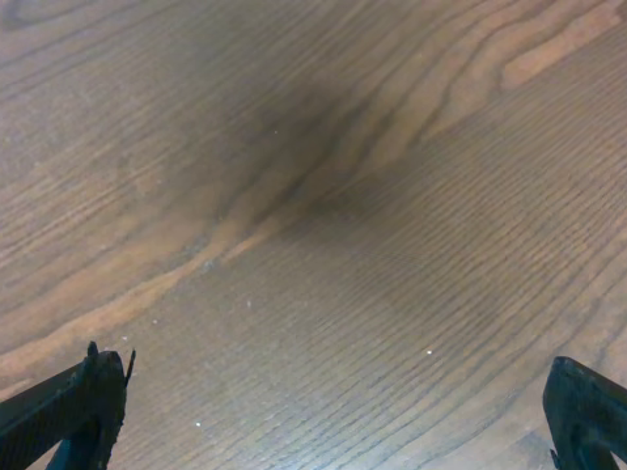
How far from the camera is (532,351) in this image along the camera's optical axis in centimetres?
24.5

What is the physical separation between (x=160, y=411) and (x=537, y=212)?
0.263 metres

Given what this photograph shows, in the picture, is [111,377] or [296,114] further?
[296,114]

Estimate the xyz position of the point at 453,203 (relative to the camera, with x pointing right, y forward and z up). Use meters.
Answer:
(0.090, 0.269, 0.020)

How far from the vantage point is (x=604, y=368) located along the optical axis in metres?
0.239

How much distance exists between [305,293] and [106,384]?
0.180m

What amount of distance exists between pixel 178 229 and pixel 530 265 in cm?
22.6

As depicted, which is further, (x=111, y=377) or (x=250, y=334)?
(x=250, y=334)

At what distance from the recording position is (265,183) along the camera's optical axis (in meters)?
0.285

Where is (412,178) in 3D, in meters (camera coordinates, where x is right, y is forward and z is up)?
(0.066, 0.276, 0.037)

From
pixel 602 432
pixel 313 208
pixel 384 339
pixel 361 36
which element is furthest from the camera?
pixel 361 36

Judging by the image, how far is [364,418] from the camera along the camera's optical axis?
9.70 inches

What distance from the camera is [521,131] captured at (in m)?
0.276

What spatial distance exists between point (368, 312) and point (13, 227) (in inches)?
9.68

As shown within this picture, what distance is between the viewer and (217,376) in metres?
0.260

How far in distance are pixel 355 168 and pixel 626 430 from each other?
229 mm

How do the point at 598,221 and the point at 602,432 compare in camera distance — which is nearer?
the point at 602,432

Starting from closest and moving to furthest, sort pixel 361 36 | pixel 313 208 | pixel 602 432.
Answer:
pixel 602 432, pixel 313 208, pixel 361 36

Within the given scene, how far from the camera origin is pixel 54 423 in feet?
0.245

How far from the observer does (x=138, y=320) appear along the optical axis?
273 millimetres

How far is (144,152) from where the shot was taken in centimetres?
30.0

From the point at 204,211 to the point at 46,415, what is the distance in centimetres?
21.9

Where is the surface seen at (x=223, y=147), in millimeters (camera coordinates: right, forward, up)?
(-62, 295, 60)
